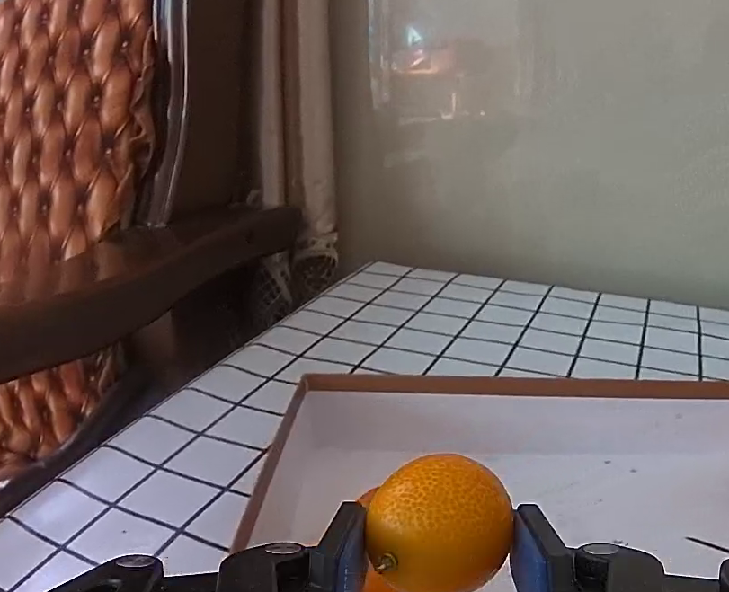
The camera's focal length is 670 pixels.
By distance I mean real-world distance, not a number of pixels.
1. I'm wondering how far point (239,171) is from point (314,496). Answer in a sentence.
From point (314,496) to point (239,171) it is 18 inches.
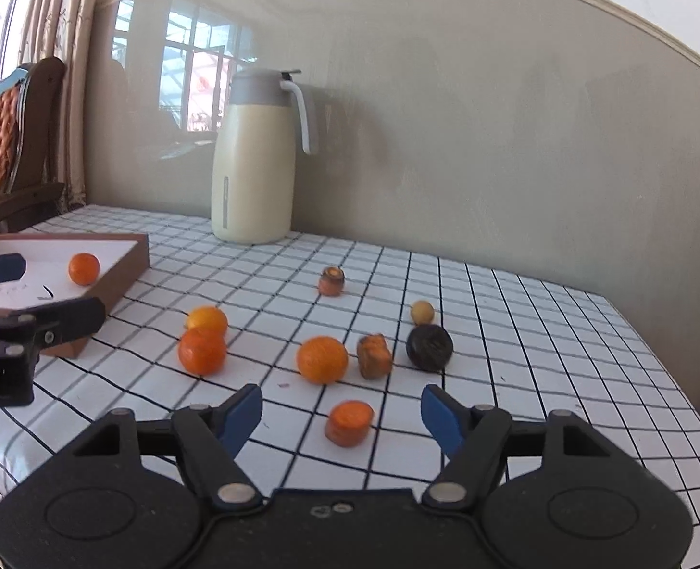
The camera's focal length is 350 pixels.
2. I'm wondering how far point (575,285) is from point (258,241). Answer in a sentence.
From point (258,241) to point (575,285) it is 22 inches.
